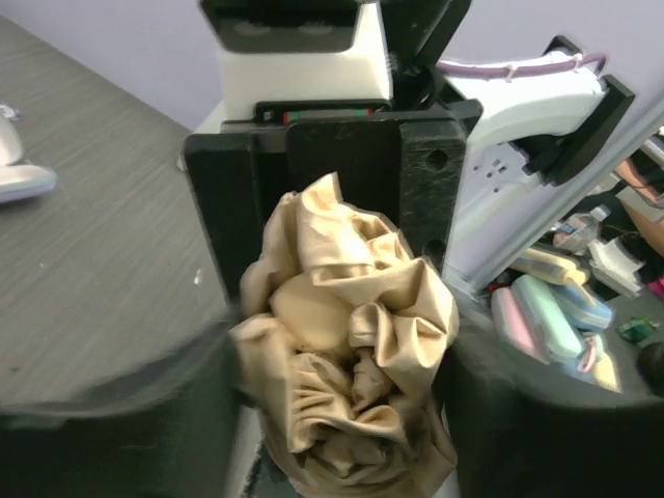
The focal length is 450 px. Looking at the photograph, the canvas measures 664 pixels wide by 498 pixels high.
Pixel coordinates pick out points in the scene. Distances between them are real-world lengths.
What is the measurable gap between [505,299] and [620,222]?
499 millimetres

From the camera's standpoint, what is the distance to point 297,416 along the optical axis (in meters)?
0.104

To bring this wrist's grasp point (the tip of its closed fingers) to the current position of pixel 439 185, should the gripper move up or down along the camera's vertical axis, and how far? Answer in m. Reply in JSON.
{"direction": "up", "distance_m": 0.040}

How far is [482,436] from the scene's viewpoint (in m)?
0.082

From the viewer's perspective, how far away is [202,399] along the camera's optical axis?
0.278ft

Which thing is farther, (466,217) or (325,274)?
(466,217)

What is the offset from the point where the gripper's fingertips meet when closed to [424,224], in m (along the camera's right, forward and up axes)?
(0.027, 0.006, 0.027)

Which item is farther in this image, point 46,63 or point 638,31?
point 46,63

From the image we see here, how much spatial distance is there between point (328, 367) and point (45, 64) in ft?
2.661

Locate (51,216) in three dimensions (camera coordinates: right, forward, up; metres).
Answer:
(-0.325, 0.538, 0.038)

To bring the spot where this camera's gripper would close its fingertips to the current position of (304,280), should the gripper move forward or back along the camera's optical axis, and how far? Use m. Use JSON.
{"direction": "back", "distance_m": 0.040}

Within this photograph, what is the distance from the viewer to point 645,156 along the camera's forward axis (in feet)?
2.540

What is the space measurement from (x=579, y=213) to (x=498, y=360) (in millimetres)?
1117

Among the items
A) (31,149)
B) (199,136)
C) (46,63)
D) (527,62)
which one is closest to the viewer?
(199,136)

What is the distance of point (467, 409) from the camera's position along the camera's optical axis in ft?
0.301

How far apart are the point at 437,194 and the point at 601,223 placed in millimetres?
1066

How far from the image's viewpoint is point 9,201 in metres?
0.524

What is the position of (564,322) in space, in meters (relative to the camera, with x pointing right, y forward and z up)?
(0.418, 0.775, -0.131)

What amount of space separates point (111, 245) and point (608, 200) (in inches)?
39.46

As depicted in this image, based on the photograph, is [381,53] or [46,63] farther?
[46,63]

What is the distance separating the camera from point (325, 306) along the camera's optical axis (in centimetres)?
10.7

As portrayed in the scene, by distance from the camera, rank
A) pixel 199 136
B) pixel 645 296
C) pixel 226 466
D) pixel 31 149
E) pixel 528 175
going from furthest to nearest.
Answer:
pixel 645 296
pixel 31 149
pixel 528 175
pixel 199 136
pixel 226 466

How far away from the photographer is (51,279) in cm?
48.7

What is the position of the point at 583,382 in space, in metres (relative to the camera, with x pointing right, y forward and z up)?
(0.043, 0.074, -0.023)

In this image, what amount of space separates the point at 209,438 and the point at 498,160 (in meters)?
0.454

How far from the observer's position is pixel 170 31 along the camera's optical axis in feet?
2.427

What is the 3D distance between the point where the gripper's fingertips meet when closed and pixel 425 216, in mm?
40
